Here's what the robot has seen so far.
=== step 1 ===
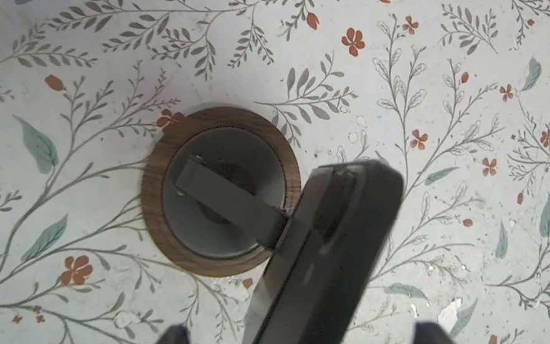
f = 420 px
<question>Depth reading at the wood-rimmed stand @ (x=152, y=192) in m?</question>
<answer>Around 0.247 m</answer>
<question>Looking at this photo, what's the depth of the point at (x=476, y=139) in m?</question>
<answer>Around 0.297 m</answer>
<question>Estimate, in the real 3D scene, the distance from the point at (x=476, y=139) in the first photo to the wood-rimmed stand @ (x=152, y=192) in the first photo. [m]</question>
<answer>Around 0.225 m</answer>
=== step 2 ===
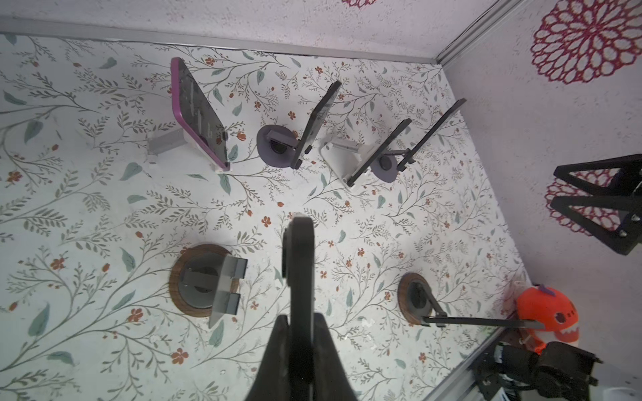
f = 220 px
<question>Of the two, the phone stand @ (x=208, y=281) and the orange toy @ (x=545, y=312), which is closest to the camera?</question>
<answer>The phone stand</answer>
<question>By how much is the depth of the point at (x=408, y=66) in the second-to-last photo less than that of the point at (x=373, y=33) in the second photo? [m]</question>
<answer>0.313 m</answer>
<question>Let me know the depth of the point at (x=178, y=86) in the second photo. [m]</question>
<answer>Around 0.227 m</answer>
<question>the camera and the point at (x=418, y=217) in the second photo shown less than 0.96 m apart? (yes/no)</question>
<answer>Yes</answer>
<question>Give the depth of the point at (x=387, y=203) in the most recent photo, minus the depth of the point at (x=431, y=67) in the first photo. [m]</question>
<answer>0.217 m</answer>
